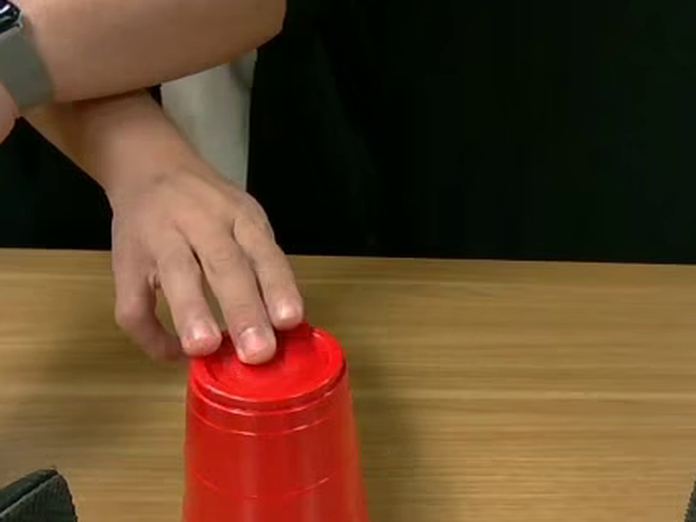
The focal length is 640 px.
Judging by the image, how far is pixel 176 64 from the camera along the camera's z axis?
0.379 m

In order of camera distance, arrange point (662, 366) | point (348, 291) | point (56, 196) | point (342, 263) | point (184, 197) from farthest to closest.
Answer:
point (56, 196) > point (342, 263) > point (348, 291) > point (662, 366) > point (184, 197)

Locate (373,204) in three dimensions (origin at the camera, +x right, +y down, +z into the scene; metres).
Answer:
(0.030, -0.064, 0.727)

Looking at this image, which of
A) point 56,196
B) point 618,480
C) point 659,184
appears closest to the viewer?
point 618,480

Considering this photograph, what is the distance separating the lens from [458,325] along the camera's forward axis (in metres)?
0.519

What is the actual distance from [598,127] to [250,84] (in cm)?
42.5

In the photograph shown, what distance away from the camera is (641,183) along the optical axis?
803 millimetres

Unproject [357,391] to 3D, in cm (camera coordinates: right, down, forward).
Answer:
(0.7, 8.9, 43.5)

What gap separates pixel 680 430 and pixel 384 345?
211 millimetres

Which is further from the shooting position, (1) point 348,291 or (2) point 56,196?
(2) point 56,196

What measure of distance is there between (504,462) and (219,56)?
30.0cm

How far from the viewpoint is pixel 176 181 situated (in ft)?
1.107

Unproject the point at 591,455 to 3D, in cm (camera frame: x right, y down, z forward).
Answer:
(14.7, 11.8, 37.4)

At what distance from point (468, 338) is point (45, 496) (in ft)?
1.422

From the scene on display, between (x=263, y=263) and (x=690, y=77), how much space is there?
68.5 cm

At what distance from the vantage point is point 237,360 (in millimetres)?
263

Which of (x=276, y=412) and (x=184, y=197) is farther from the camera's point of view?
(x=184, y=197)

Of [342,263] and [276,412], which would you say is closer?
[276,412]

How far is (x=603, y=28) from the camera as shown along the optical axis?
0.728 metres

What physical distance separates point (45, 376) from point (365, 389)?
0.729ft

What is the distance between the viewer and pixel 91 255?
638 millimetres

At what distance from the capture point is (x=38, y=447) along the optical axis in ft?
1.249

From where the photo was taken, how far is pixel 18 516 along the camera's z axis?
8.3 cm
